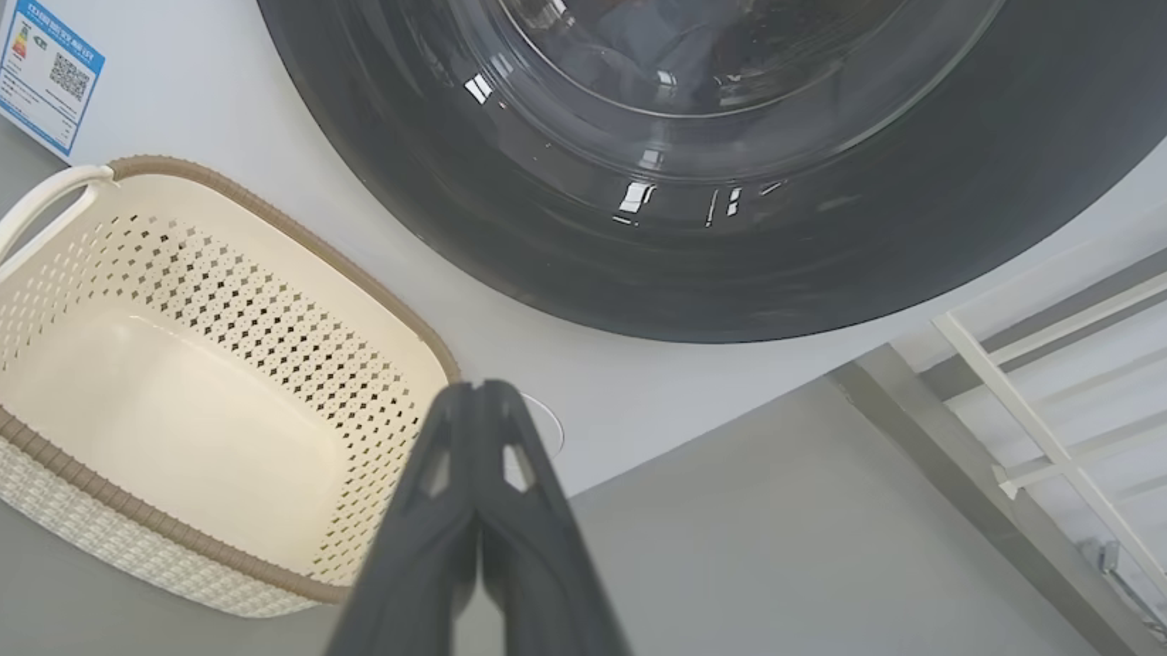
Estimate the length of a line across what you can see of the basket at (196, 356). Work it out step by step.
True size ≈ 23.2 cm
Edges: (95, 554), (272, 209)
Size in pixels = √((272 − 95)² + (554 − 209)²) = 388 px
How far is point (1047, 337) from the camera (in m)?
1.323
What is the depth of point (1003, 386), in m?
1.432
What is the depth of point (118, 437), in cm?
45.6
